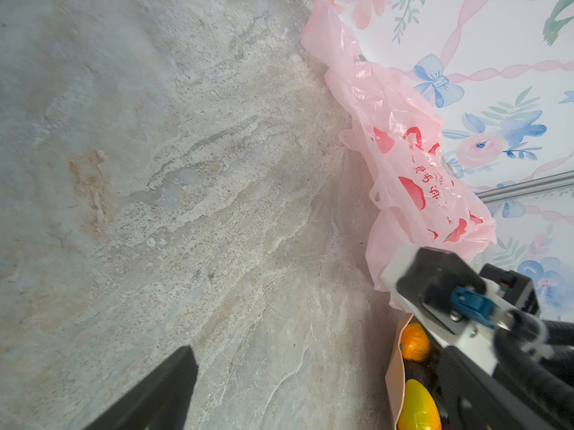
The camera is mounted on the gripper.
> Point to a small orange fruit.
(415, 342)
